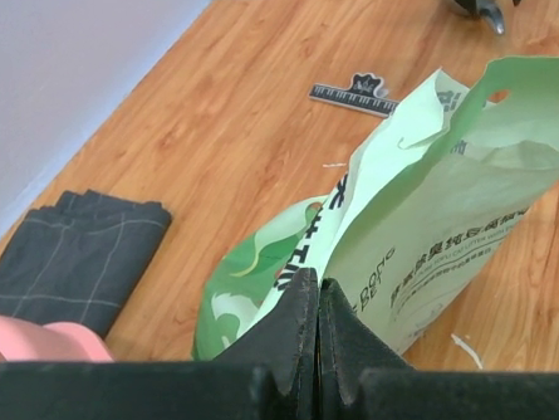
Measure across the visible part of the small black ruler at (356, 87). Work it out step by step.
Actual size ≈ 4.5 cm
Edges: (350, 109), (360, 73)
Size in pixels = √((360 - 350)² + (109 - 73)²) = 37 px
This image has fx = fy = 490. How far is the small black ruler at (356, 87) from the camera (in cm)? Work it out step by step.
Distance from the camera = focal length × actual size / size in pixels = 490 × 4.5 / 37 = 59.6 cm
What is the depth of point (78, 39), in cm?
70.7
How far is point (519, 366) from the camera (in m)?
0.35
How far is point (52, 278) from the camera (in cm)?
51.2
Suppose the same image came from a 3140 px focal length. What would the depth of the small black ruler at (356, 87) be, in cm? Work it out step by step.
Distance from the camera = focal length × actual size / size in pixels = 3140 × 4.5 / 37 = 381.9 cm
